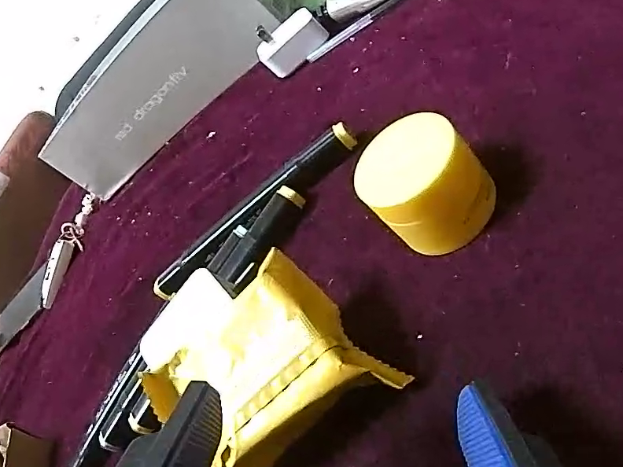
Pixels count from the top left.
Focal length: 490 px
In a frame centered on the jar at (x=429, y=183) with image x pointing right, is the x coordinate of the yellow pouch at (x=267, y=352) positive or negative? negative
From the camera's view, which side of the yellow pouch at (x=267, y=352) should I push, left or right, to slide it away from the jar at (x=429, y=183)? right
